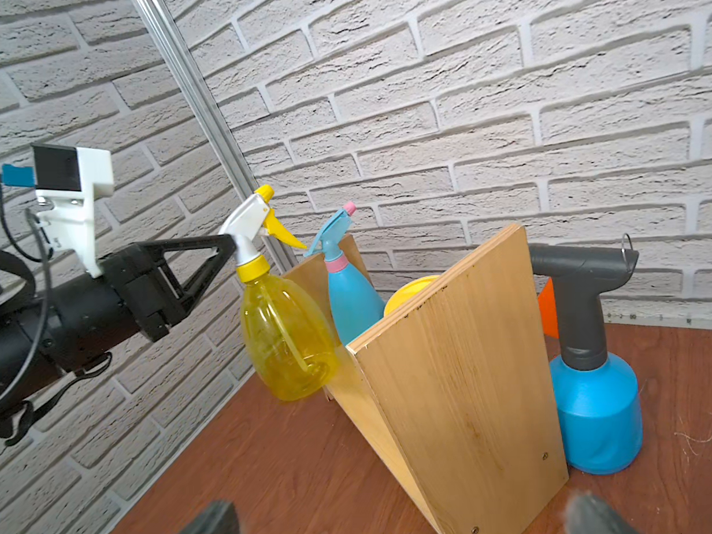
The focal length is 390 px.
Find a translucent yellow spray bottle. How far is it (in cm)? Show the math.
Pixel: (290, 340)
Endpoints: (244, 201), (307, 394)
Apparent span = sqrt((307 - 244)**2 + (394 - 201)**2) = 203 px
Real span ~ 19.0 cm
Distance from the camera = focal length * real span / apparent span = 390 * 19.0 / 203 = 36.5 cm
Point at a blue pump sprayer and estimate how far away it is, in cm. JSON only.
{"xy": [355, 299], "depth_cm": 55.5}
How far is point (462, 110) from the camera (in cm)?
54.9
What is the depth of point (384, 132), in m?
0.63
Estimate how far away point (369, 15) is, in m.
0.53
